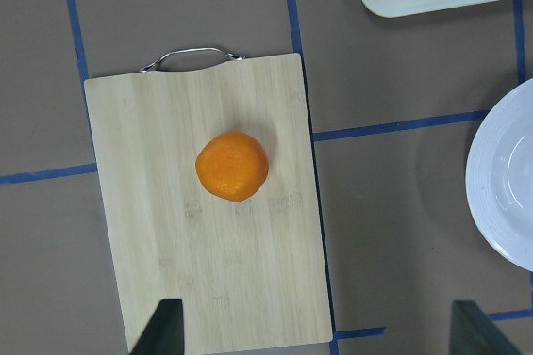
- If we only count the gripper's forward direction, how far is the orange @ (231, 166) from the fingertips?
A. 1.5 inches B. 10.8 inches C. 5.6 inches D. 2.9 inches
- B. 10.8 inches
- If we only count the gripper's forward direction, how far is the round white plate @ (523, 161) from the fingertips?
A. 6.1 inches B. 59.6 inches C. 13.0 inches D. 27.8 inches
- C. 13.0 inches
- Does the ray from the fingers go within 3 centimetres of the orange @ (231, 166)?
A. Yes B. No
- B. No
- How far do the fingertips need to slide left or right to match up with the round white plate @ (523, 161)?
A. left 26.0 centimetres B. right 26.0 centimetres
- B. right 26.0 centimetres
